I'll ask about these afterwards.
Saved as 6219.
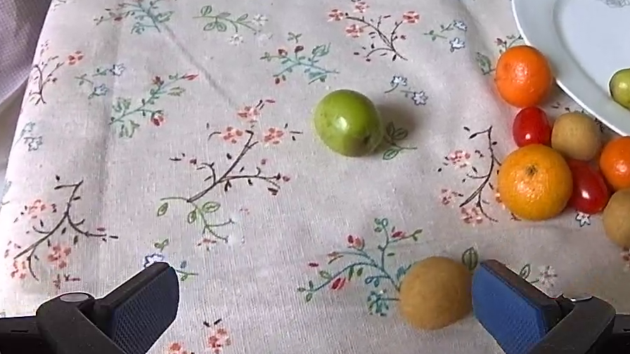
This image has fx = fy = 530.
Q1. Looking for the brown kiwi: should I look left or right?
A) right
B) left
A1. A)

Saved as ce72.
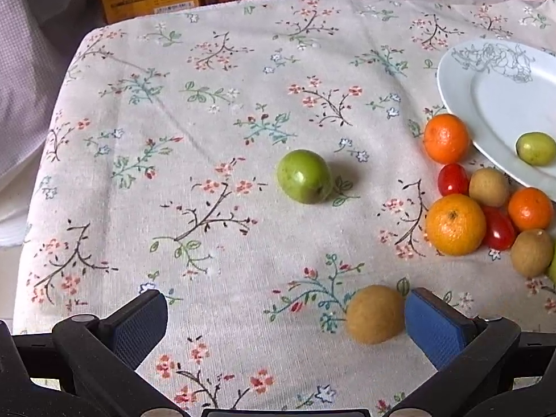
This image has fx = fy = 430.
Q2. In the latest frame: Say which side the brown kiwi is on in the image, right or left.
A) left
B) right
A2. B)

